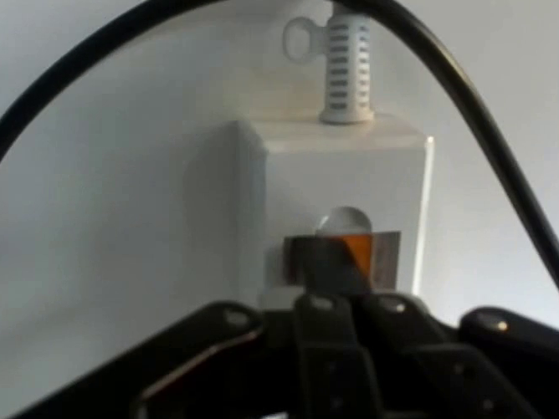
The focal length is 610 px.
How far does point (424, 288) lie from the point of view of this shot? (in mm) 222
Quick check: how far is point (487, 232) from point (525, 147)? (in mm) 31
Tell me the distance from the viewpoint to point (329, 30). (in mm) 172
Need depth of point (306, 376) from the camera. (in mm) 97
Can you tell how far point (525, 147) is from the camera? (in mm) 210
